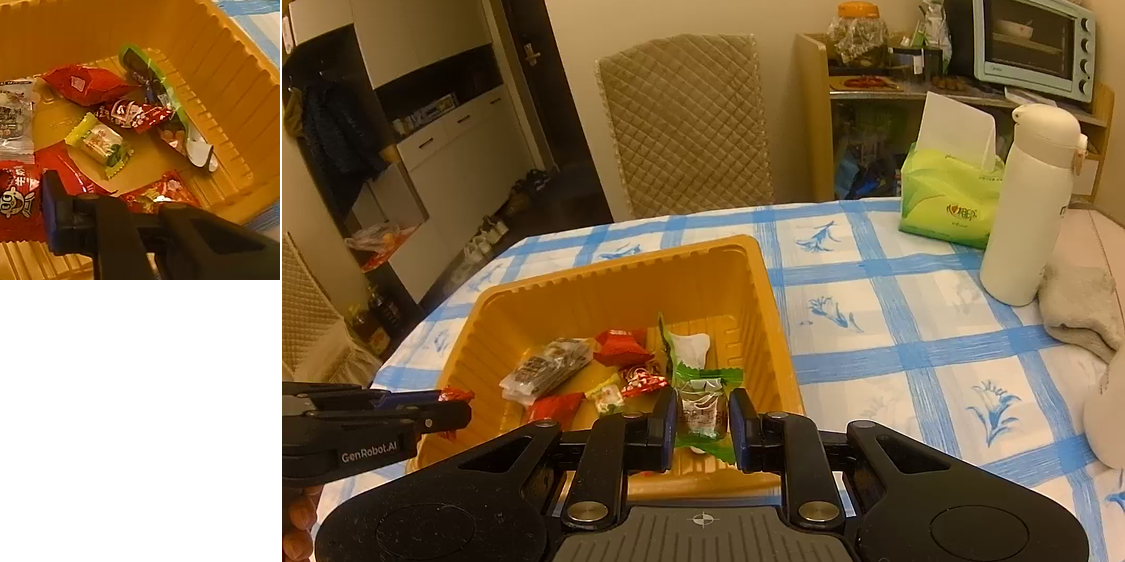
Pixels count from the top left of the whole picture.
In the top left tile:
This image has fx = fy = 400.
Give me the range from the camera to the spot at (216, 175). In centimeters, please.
30.7 cm

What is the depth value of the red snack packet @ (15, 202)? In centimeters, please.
13.7 cm

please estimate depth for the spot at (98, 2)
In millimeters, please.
309 mm

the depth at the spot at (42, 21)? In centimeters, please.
28.8 cm

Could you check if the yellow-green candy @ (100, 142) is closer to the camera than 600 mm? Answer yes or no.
Yes

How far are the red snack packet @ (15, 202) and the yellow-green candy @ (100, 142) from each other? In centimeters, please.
14.4 cm

